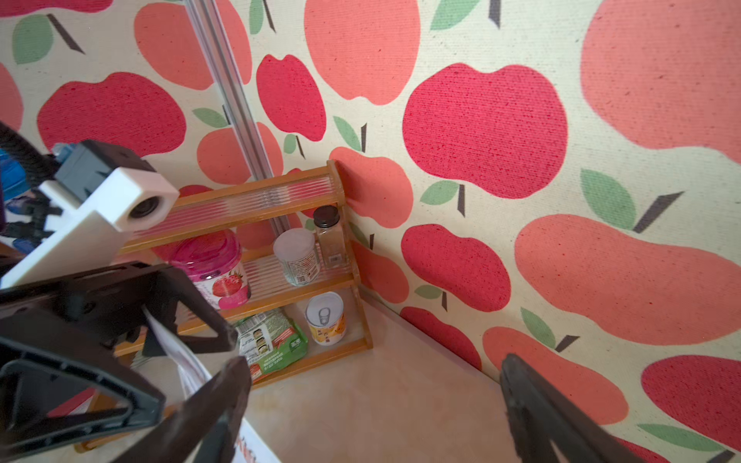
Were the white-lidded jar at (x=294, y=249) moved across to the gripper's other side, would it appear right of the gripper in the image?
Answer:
Yes.
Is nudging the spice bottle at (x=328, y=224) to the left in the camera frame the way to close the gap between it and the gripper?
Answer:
No.
